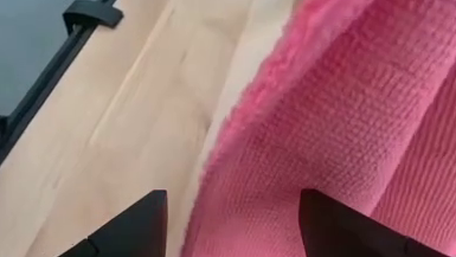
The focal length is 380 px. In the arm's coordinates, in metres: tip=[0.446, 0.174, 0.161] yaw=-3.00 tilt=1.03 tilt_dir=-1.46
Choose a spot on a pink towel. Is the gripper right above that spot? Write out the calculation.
Pink towel: at (376, 119)
Spot straight below the gripper: (240, 204)
Error right in the picture ≈ 0.033 m
Error up in the picture ≈ 0.012 m
Picture right, in the arm's axes = (cos(yaw), sin(yaw)) = (cos(-3.00), sin(-3.00)) = (-0.990, -0.141)
Picture up, in the arm's axes = (-sin(yaw), cos(yaw)) = (0.141, -0.990)
Move = error right × picture right + error up × picture up = 0.033 × (-0.990, -0.141) + 0.012 × (0.141, -0.990) = (-0.031, -0.017) m
Goal = tip + move = (0.446, 0.174) + (-0.031, -0.017) = (0.415, 0.157) m
Length of the move = √((-0.031)² + (-0.017)²) = 0.035 m
Lined up (within 0.02 m)? 0.035 ≥ 0.02, so no
